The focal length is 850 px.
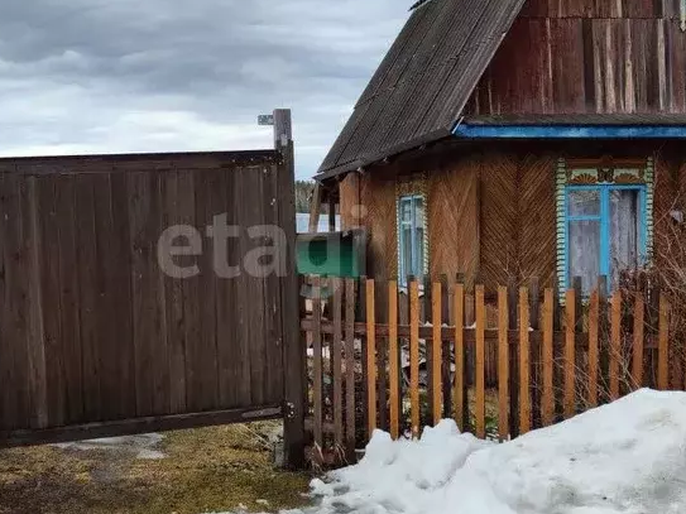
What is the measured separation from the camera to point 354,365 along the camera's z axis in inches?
251

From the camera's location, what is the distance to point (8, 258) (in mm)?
6040

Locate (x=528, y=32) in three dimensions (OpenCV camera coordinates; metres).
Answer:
(2.32, -2.83, 10.97)

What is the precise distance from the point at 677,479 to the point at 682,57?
329 inches

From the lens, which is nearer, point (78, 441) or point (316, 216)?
point (78, 441)

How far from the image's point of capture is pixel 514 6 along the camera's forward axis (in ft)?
35.4

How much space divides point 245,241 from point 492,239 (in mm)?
5427

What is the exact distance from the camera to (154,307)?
20.8 feet

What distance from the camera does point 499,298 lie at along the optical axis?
609 cm

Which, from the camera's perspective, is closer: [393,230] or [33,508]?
[33,508]

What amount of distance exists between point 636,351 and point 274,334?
262cm

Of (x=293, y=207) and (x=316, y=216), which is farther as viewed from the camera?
(x=316, y=216)

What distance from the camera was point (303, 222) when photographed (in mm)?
32336

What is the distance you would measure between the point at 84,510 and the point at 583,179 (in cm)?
815

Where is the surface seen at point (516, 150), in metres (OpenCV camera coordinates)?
(2.21, -1.37, 11.22)

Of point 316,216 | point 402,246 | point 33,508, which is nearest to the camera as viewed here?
point 33,508

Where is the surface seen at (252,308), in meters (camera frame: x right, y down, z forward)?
(-0.70, 0.40, 6.51)

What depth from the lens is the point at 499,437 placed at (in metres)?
6.22

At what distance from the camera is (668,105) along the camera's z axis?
11.4 meters

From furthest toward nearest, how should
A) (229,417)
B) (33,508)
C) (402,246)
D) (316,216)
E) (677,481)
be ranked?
(316,216) > (402,246) > (229,417) > (33,508) > (677,481)

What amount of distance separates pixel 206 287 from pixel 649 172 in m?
7.43

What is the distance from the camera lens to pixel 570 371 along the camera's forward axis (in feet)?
20.5

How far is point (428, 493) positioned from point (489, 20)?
7.92 m
